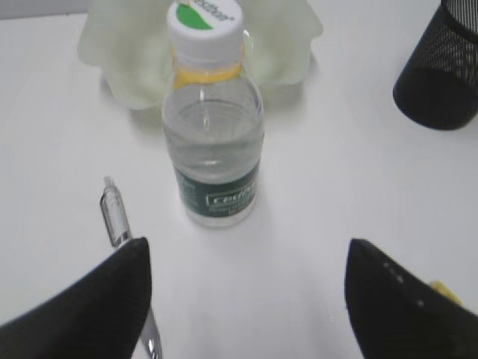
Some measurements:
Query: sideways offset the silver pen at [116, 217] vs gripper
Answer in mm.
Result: 95 mm left
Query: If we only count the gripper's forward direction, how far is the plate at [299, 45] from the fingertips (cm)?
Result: 26.0 cm
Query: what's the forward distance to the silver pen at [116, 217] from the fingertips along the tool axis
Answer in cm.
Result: 14.1 cm
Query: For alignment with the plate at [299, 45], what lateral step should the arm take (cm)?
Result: 5.1 cm right
